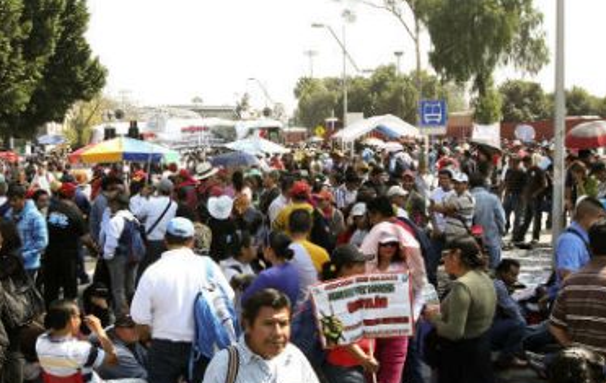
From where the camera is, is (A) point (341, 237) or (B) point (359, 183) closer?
(A) point (341, 237)

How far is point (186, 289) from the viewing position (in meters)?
6.42

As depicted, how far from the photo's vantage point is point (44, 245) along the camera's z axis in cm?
1060

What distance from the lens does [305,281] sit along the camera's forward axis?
7304 mm

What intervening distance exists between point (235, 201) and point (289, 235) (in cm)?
422

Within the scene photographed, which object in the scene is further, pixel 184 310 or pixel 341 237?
pixel 341 237

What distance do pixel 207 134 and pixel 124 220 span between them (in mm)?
23401

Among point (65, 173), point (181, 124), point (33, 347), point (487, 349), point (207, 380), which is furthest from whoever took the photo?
point (181, 124)

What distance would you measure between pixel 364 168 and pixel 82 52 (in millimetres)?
34638

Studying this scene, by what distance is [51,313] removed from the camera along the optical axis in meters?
6.92

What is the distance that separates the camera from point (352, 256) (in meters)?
6.51

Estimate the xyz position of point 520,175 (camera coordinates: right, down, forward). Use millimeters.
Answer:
(4212, -315, 18392)

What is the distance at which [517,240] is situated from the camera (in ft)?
60.7

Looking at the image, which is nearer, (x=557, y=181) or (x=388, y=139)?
(x=557, y=181)

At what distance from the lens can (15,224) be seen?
10.1 m

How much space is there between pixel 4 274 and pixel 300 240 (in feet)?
9.49

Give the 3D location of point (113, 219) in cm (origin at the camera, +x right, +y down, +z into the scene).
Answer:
(-221, 32, 1096)

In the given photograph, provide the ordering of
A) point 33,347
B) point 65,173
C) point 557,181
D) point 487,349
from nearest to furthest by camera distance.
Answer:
point 487,349, point 33,347, point 557,181, point 65,173

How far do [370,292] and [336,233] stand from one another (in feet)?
18.1

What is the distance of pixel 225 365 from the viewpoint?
157 inches

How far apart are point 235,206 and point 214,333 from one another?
528cm

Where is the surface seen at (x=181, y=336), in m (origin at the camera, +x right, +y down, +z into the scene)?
(-0.83, 0.99, 6.45)

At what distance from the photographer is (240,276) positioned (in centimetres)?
833
